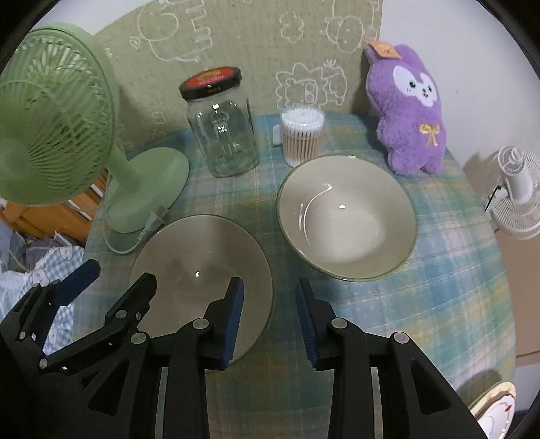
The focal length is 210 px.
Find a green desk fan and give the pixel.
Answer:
[51, 118]

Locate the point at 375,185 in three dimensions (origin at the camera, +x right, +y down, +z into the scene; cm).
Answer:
(10.5, -4.5, 18.2)

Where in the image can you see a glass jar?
[219, 125]

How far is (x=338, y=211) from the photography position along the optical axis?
8.07 inches

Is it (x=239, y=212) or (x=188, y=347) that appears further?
(x=239, y=212)

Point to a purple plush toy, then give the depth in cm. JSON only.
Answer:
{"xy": [408, 111], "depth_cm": 19.8}

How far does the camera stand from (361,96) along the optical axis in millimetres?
292

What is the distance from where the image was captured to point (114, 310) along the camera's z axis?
8.4cm

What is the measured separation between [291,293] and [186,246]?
0.110 metres

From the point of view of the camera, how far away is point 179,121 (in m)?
0.320

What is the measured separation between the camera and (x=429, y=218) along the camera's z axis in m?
0.219

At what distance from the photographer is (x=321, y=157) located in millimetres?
188

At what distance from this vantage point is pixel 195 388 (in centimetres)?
4.6

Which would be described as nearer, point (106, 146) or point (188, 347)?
point (188, 347)

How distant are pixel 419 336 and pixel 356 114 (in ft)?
1.213

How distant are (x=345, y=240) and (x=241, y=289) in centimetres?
13.1

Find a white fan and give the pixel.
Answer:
(516, 192)

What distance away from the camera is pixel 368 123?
31.2 centimetres

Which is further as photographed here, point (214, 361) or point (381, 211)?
point (381, 211)

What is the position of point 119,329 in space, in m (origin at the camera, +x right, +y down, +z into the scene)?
(-0.073, 0.048, 0.074)

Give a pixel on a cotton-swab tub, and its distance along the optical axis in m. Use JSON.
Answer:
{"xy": [302, 135], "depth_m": 0.226}

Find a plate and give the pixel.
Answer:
[496, 412]

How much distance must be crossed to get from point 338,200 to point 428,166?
19.3 cm
